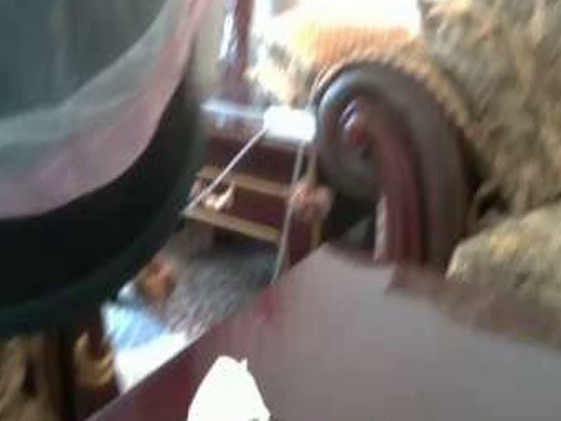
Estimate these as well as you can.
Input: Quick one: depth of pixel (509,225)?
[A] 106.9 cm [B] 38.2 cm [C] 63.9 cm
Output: A
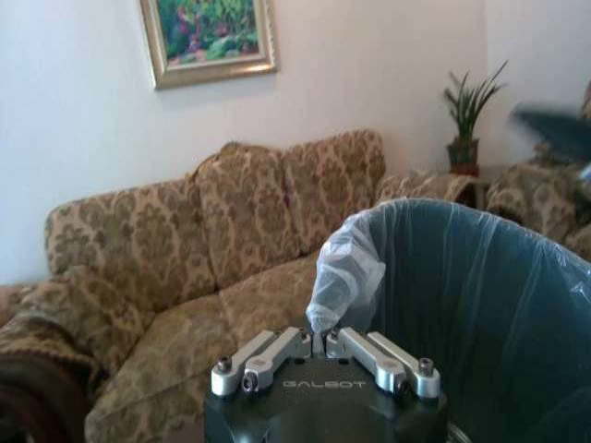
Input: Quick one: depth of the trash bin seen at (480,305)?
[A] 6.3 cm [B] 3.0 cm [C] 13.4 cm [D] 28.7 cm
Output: D
